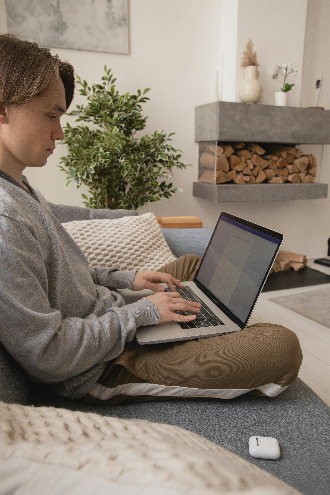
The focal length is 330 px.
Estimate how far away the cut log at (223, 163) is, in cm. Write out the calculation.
Endpoints: (223, 153), (223, 170)
Actual span ≈ 13.9 cm
Span in pixels = 170 - 153 = 17 px
Depth = focal length × actual span / span in pixels = 330 × 13.9 / 17 = 269.8 cm
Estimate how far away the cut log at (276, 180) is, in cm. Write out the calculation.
Endpoints: (268, 180), (283, 180)
Actual span ≈ 12.8 cm
Span in pixels = 283 - 268 = 15 px
Depth = focal length × actual span / span in pixels = 330 × 12.8 / 15 = 281.6 cm
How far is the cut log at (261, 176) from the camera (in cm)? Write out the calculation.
Endpoints: (261, 168), (261, 182)
Actual span ≈ 11.8 cm
Span in pixels = 182 - 168 = 14 px
Depth = focal length × actual span / span in pixels = 330 × 11.8 / 14 = 278.1 cm
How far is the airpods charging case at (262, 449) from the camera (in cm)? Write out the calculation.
Endpoints: (248, 447), (279, 447)
Actual span ≈ 5.9 cm
Span in pixels = 279 - 248 = 31 px
Depth = focal length × actual span / span in pixels = 330 × 5.9 / 31 = 62.8 cm
